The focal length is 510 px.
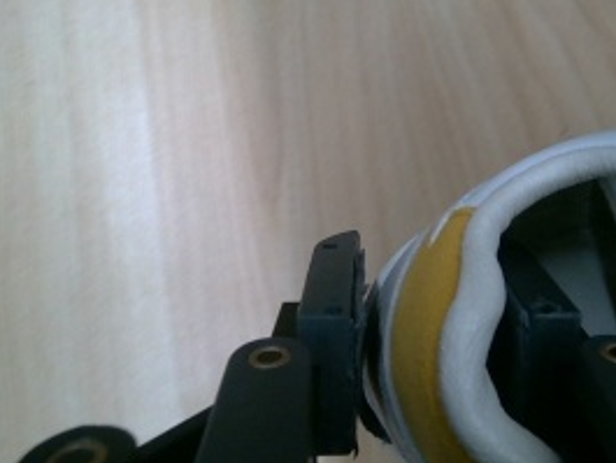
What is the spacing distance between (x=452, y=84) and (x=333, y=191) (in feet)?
0.202

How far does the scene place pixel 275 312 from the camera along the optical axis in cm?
17.4

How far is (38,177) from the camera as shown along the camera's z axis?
186 mm

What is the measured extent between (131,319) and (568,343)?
14.5 cm

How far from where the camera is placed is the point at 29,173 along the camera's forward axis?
0.187 metres

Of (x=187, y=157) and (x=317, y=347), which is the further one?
(x=187, y=157)

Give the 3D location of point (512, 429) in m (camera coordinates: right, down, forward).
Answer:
(0.028, 0.027, 0.065)

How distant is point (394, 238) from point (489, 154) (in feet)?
0.159

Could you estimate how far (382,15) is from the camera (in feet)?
0.632

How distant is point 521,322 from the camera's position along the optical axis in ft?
0.224

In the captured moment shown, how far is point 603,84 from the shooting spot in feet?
0.605

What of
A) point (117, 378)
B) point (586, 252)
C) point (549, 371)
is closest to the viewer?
point (549, 371)

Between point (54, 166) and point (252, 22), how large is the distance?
8.7 centimetres

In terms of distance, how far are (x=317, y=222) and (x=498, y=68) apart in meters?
0.092

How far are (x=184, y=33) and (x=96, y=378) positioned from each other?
124 millimetres

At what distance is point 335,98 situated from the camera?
18.7 centimetres

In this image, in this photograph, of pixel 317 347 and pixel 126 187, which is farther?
pixel 126 187

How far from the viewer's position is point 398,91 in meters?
0.187

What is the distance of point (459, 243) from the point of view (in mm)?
78

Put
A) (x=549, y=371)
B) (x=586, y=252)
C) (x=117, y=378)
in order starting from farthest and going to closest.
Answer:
(x=117, y=378), (x=586, y=252), (x=549, y=371)

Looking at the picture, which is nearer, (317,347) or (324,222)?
(317,347)

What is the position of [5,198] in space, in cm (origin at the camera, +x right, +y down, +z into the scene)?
(-10.1, -1.1, 18.5)

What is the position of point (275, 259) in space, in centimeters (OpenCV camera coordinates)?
(-1.0, 1.0, 17.8)
